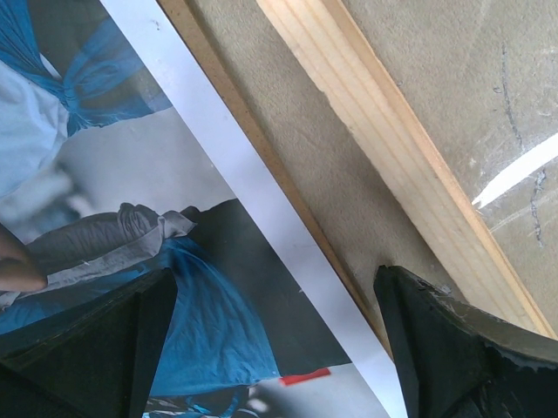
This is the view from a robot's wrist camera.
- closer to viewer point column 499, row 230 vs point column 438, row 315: Point column 438, row 315
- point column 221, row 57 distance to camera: 5.0 inches
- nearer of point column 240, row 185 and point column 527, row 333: Point column 527, row 333
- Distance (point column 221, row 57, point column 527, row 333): 4.7 inches
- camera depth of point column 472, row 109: 4.8 inches
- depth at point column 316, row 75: 4.7 inches
